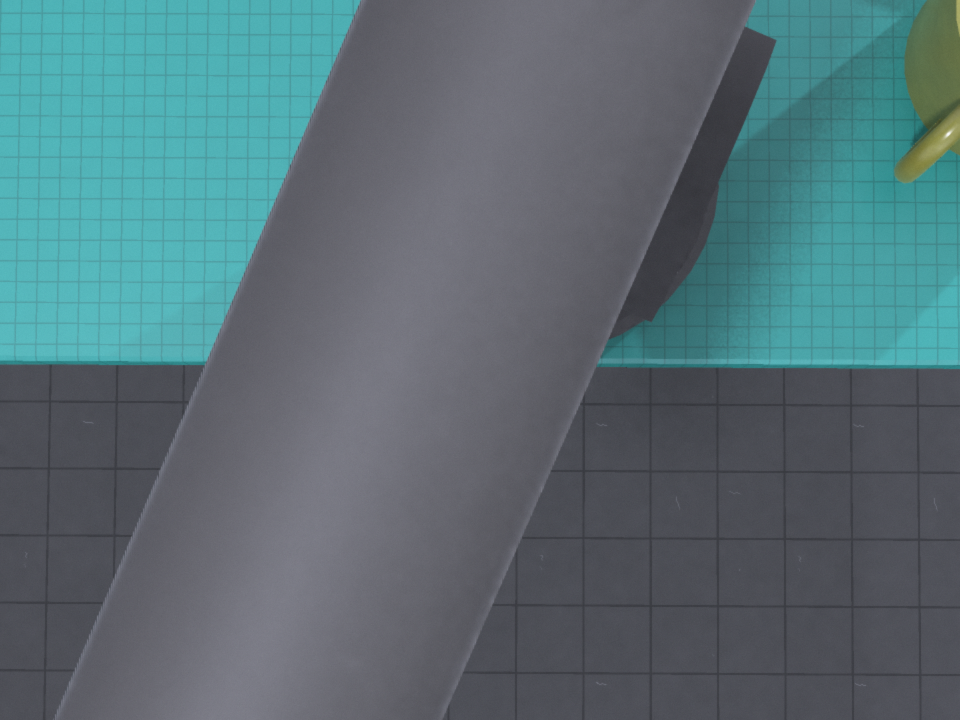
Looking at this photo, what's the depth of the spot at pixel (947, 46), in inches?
about 34.4 inches

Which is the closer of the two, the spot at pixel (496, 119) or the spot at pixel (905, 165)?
the spot at pixel (496, 119)

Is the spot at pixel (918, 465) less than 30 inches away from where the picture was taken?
no

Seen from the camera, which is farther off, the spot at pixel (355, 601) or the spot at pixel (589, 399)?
the spot at pixel (589, 399)

